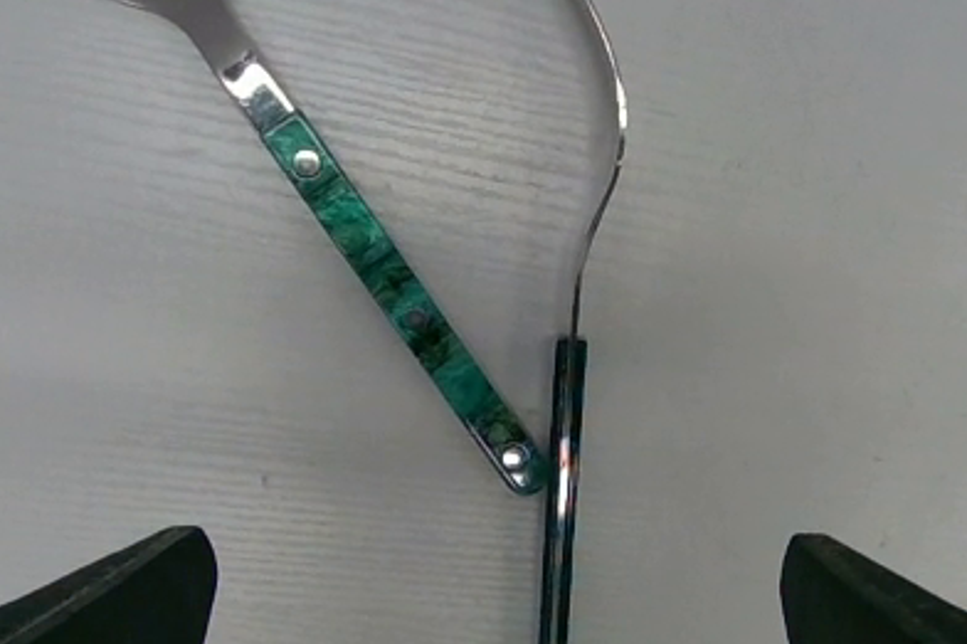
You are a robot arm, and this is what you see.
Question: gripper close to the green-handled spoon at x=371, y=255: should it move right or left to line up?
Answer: left

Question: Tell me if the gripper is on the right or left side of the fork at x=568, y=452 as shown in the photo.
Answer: left

